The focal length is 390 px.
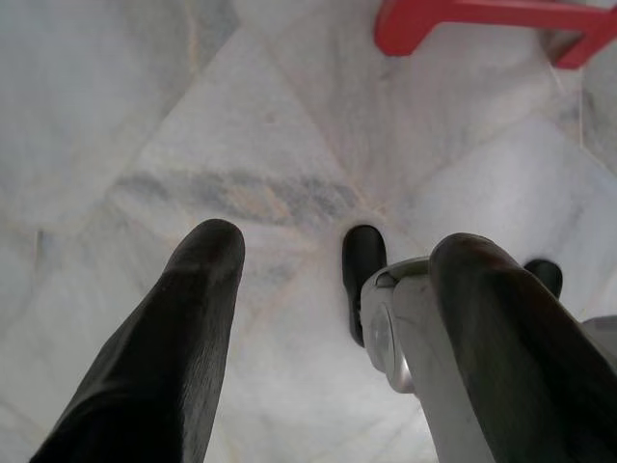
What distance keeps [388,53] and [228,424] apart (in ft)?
2.186

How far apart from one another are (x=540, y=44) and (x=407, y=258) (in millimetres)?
404

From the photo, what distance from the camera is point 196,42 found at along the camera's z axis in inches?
24.82

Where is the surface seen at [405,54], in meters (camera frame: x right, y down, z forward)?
(0.151, -0.278, 0.616)

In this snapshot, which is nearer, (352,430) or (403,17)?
(403,17)

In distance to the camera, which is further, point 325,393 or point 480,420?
point 325,393

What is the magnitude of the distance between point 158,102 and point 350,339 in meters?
0.501

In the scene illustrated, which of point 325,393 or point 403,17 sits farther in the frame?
point 325,393

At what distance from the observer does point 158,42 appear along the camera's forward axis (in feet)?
2.073

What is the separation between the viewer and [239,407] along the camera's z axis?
0.664m

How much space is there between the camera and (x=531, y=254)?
2.115 feet

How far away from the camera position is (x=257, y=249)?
650 mm

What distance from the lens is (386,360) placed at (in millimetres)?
285

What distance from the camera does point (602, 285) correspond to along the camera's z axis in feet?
2.127

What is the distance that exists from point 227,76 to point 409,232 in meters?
0.390

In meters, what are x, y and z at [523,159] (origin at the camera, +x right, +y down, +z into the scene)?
(0.350, -0.116, 0.636)

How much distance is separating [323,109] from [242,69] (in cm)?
14.5

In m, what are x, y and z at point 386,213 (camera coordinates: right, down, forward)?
(0.124, -0.028, 0.641)

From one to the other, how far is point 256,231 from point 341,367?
0.880 feet

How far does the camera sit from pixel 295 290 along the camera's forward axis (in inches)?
25.67

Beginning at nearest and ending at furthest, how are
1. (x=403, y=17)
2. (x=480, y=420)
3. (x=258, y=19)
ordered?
(x=480, y=420), (x=403, y=17), (x=258, y=19)

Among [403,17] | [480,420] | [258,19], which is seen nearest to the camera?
[480,420]

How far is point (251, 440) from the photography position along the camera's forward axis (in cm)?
66.6
